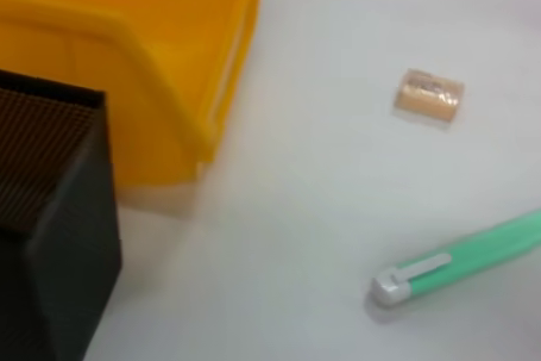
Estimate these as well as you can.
Am I right that the tan eraser at (x=429, y=95) is wider than 60 mm? Return a boolean.
Answer:
False
